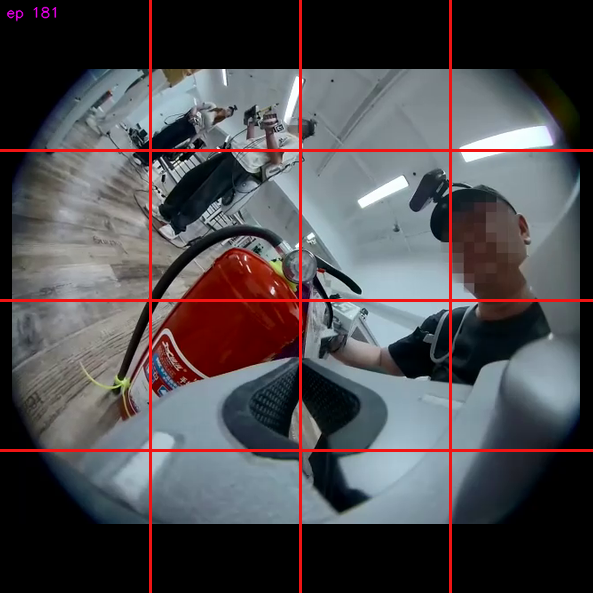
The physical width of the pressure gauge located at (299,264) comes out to 3.6 centimetres.
